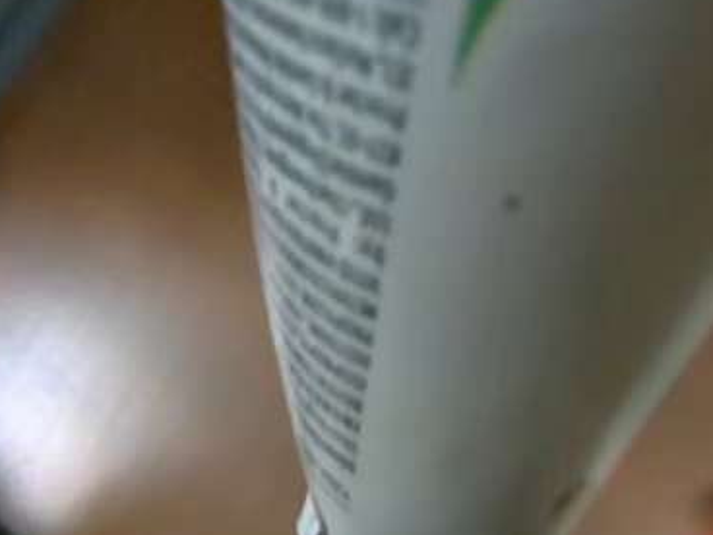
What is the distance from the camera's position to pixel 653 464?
0.359 metres

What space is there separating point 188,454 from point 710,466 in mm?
348

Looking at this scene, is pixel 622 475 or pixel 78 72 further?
pixel 78 72

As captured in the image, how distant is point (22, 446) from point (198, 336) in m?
0.175

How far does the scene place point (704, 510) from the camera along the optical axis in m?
0.346

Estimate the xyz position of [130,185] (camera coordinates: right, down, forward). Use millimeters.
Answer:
(-178, -65, 519)

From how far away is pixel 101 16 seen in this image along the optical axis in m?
0.559

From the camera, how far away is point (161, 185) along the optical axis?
1.672 feet

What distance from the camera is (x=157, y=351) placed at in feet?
1.587

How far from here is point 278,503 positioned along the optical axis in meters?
0.433

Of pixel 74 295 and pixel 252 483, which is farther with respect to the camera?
pixel 74 295

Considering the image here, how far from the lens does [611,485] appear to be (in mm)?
365

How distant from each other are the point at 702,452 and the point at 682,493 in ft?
0.088

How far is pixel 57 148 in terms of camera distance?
549 millimetres

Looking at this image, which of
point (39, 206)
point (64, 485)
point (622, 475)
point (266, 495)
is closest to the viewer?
point (622, 475)

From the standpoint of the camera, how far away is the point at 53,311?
52.2 cm

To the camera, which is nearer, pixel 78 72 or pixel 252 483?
pixel 252 483

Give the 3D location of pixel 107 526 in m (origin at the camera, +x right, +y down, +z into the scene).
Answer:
(-0.183, 0.192, 0.473)

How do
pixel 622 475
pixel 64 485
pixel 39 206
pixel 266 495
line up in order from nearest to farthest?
1. pixel 622 475
2. pixel 266 495
3. pixel 64 485
4. pixel 39 206

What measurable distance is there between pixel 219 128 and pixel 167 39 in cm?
9.7

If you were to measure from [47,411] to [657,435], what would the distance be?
44.7cm

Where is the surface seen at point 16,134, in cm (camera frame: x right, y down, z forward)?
(-28.9, -11.3, 56.6)

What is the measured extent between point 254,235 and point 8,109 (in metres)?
0.271
